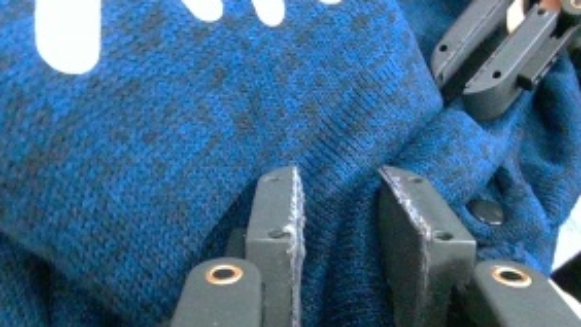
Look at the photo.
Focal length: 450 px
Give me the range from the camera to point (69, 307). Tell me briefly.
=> Somewhere near 8.4 centimeters.
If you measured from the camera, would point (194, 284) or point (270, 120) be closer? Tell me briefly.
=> Pretty sure it's point (194, 284).
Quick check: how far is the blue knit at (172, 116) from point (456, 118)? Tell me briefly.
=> It's about 9.6 centimeters.
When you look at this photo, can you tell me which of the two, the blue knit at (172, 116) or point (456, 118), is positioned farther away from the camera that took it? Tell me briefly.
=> Point (456, 118) is further.
